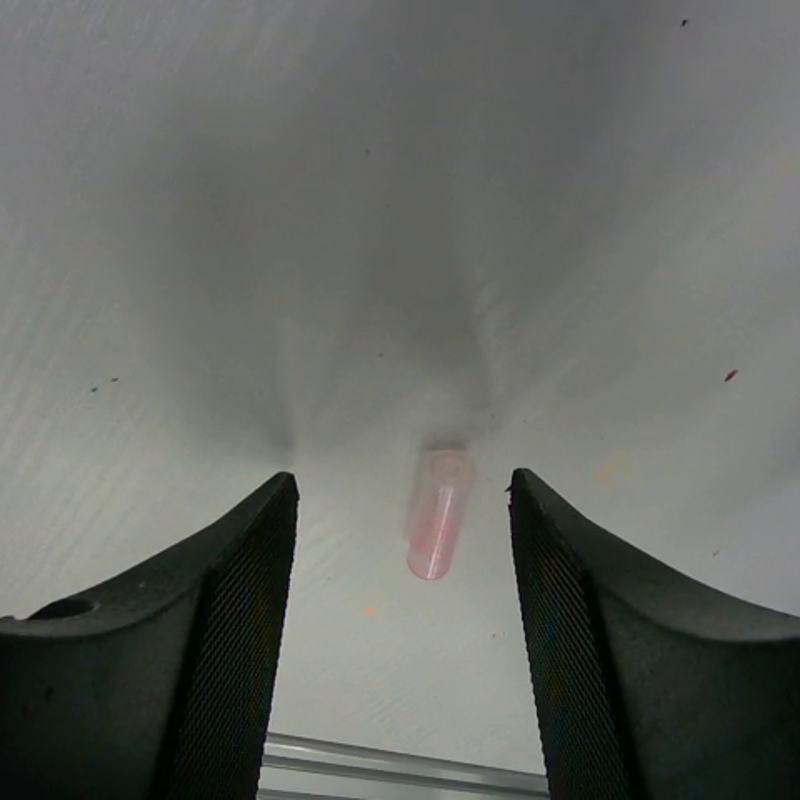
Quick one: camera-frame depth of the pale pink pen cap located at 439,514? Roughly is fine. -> ~0.18 metres
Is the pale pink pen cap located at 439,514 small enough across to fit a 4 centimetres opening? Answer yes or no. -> yes
